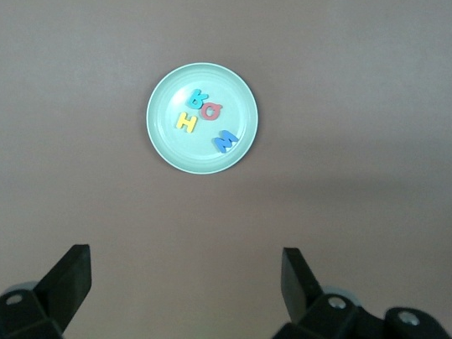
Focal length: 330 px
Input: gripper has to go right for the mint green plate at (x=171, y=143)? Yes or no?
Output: No
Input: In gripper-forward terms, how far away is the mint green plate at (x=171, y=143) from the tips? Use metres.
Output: Roughly 0.444 metres.
